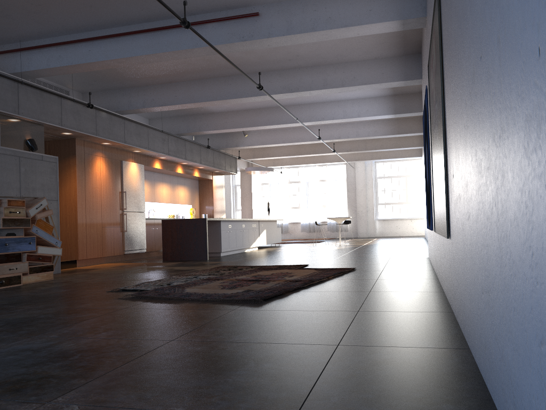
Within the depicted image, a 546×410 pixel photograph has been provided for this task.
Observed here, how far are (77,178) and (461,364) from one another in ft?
30.8

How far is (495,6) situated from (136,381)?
219 centimetres

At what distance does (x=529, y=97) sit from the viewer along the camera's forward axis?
116 centimetres

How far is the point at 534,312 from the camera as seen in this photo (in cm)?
119

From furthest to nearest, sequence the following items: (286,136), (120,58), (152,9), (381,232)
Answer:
(381,232) → (286,136) → (120,58) → (152,9)

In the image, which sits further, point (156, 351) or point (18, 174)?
point (18, 174)

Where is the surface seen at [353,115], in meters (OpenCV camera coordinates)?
(1.57, -2.62, 12.35)

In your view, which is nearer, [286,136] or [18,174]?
[18,174]

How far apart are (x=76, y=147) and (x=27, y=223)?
3.38 m

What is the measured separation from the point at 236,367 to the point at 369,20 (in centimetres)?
552

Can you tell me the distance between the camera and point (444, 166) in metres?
3.79

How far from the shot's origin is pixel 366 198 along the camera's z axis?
76.9ft

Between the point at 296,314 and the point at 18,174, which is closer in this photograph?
the point at 296,314

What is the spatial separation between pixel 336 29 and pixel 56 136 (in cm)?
633

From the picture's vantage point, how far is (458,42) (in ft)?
8.66

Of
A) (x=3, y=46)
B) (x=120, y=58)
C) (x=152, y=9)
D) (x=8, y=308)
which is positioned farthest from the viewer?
(x=3, y=46)

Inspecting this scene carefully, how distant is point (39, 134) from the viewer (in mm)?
8456

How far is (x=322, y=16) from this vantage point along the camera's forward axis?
263 inches

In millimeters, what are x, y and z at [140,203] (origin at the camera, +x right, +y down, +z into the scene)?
(-3915, -313, 12113)

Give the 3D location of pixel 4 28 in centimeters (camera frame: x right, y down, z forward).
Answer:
(-452, -293, 739)

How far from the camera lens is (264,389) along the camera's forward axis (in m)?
2.11

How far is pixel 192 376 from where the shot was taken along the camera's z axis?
2.35 meters

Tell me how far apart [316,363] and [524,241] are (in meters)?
1.49
